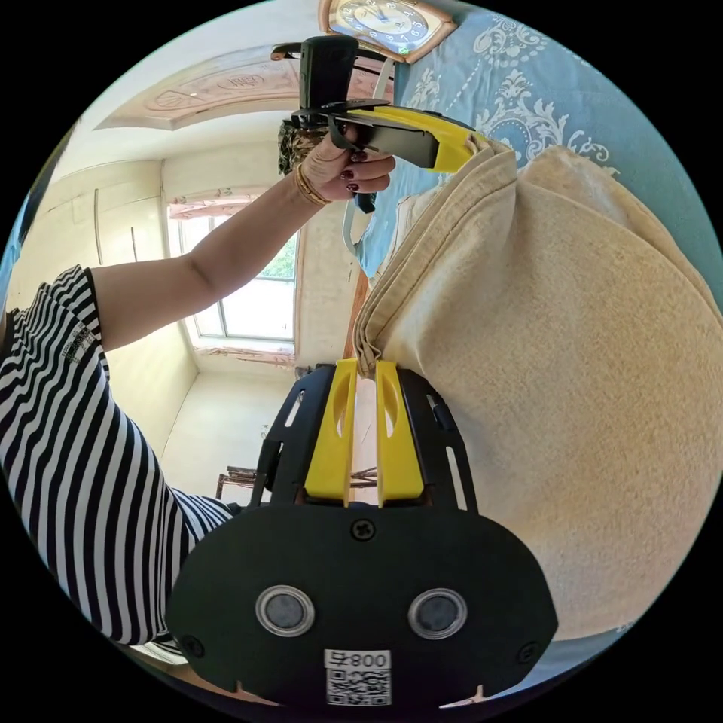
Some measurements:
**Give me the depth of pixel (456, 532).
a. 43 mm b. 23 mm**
a

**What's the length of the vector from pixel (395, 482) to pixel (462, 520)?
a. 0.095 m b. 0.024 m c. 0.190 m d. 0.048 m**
b

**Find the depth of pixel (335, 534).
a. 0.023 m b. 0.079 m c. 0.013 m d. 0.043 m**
d

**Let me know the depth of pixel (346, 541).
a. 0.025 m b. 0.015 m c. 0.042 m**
c

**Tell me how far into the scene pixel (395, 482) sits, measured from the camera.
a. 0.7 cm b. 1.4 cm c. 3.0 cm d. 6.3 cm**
d

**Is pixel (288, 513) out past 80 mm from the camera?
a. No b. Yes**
a

